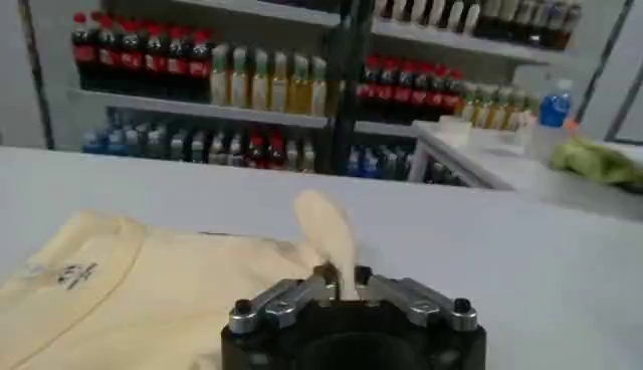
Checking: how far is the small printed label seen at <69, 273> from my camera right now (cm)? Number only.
26.3

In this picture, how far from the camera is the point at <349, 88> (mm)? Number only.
1142

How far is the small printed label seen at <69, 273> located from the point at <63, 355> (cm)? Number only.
8.1

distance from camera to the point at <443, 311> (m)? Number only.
0.137

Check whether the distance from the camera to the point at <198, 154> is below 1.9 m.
yes

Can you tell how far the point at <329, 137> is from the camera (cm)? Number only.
124.7

